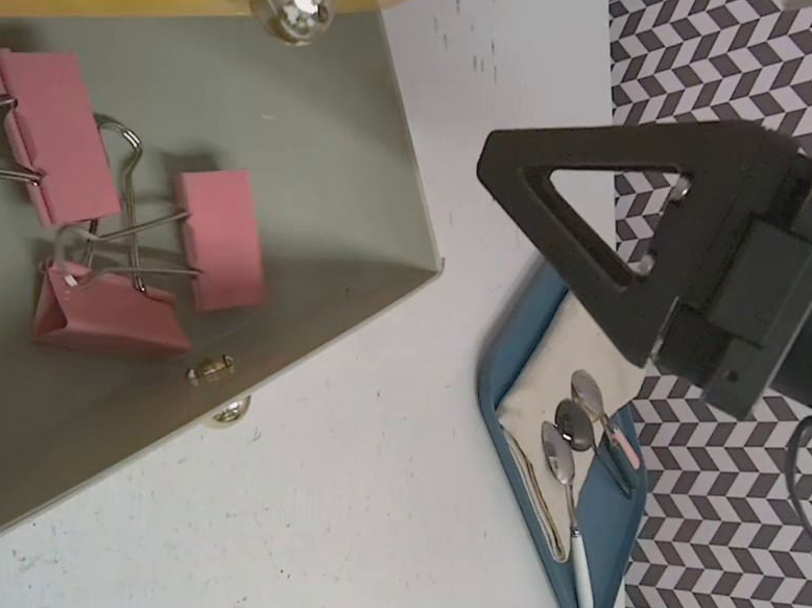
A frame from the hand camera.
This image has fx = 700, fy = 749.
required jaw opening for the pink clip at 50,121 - 2.8 centimetres
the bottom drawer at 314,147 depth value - 30.2 centimetres
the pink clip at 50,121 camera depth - 23.6 centimetres
